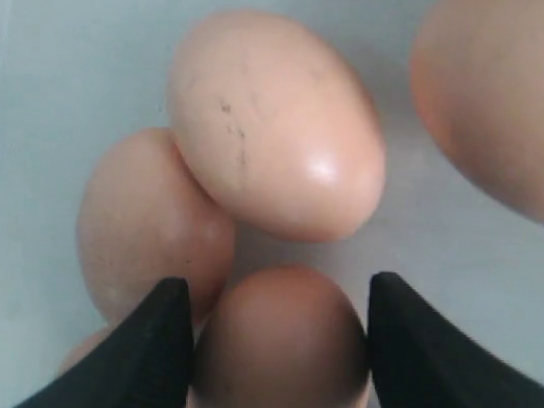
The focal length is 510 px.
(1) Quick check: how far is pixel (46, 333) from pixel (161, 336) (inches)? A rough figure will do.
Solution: 6in
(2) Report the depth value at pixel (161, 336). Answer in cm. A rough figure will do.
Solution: 9cm
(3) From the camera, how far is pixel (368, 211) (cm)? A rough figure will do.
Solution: 11cm
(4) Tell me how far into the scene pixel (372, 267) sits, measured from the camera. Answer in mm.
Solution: 143mm
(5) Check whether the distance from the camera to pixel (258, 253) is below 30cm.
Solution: yep
